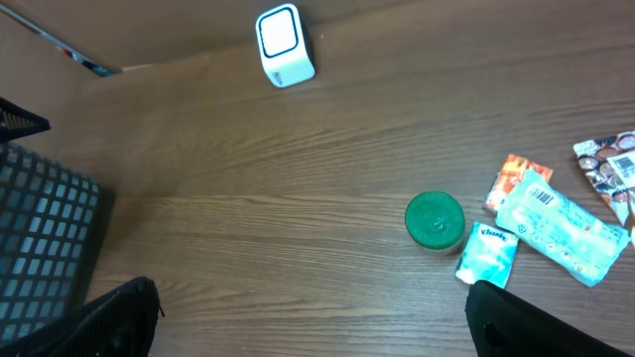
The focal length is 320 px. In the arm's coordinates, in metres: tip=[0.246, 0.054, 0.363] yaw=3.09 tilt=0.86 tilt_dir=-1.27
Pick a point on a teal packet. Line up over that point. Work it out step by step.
Teal packet: pixel (486, 262)
Where the gripper would land: (422, 299)
Offset right in the picture ≈ 0.079 m
Offset up in the picture ≈ 0.042 m
Picture right, in the arm's axes = (cos(yaw), sin(yaw)) = (cos(3.09), sin(3.09)) = (-0.999, 0.052)
Picture up, in the arm's axes = (-sin(yaw), cos(yaw)) = (-0.052, -0.999)
Move = offset right × picture right + offset up × picture up = 0.079 × (-0.999, 0.052) + 0.042 × (-0.052, -0.999) = (-0.081, -0.038) m
Goal = tip + move = (0.246, 0.054) + (-0.081, -0.038) = (0.165, 0.016) m
Distance to move = √((-0.081)² + (-0.038)²) = 0.089 m
Lined up before moving (within 0.02 m)? 0.089 ≥ 0.02, so no
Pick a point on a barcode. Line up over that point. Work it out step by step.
Barcode: pixel (539, 193)
Where the gripper would land: (422, 299)
Offset right in the picture ≈ 0.143 m
Offset up in the picture ≈ 0.114 m
Picture right, in the arm's axes = (cos(yaw), sin(yaw)) = (cos(3.09), sin(3.09)) = (-0.999, 0.052)
Picture up, in the arm's axes = (-sin(yaw), cos(yaw)) = (-0.052, -0.999)
Move = offset right × picture right + offset up × picture up = 0.143 × (-0.999, 0.052) + 0.114 × (-0.052, -0.999) = (-0.149, -0.106) m
Goal = tip + move = (0.246, 0.054) + (-0.149, -0.106) = (0.097, -0.052) m
Distance to move = √((-0.149)² + (-0.106)²) = 0.183 m
Lined up before moving (within 0.02 m)? 0.183 ≥ 0.02, so no
